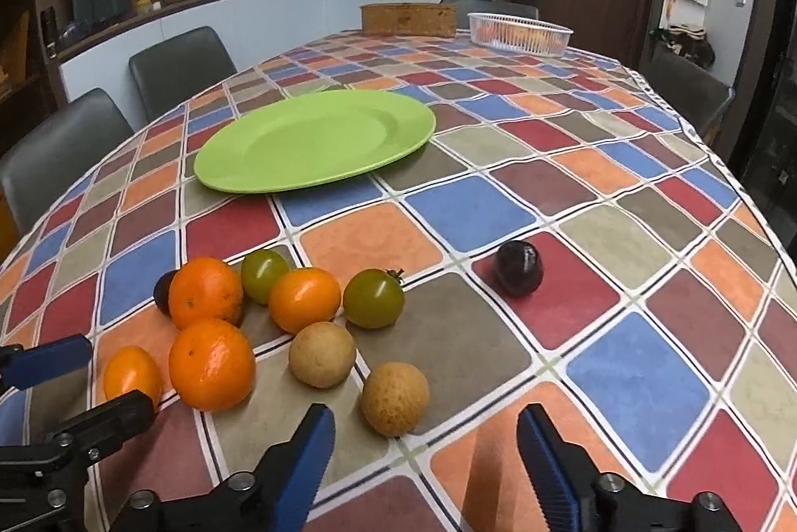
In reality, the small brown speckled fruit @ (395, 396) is 2.4cm wide.
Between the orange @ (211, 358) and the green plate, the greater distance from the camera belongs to the green plate.
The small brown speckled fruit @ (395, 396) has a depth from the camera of 12.7cm.
